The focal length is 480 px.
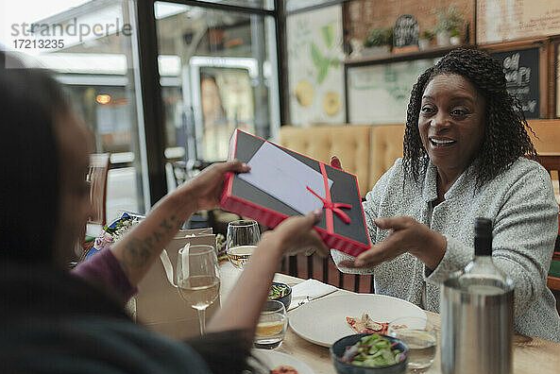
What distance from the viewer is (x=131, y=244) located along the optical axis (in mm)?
1012

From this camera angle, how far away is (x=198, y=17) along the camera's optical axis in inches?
180

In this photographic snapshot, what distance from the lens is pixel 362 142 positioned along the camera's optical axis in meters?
4.03

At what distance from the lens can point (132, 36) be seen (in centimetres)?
405

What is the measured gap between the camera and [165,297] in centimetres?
118

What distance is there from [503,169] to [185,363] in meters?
1.19

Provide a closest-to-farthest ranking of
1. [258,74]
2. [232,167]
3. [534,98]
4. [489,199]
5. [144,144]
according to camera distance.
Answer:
[232,167] < [489,199] < [534,98] < [144,144] < [258,74]

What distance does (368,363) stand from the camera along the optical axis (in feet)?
2.74

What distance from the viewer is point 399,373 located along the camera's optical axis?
2.63ft

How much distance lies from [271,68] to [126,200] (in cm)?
207

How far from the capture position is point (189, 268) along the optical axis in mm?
1019

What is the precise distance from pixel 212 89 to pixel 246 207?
3897mm

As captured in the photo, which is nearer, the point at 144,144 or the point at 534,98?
the point at 534,98

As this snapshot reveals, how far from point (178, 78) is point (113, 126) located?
29.4 inches

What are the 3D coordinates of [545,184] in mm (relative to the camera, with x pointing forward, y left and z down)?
(1344, -734, -7)

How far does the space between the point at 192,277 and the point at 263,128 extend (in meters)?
4.27

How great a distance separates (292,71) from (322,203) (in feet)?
13.6

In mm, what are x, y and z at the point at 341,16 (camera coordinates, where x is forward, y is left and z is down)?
(4513, -571, -1585)

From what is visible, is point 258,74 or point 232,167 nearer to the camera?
point 232,167

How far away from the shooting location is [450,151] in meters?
1.48

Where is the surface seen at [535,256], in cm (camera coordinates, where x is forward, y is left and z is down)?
(123, -65, 18)

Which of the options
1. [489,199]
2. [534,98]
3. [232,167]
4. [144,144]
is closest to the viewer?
[232,167]
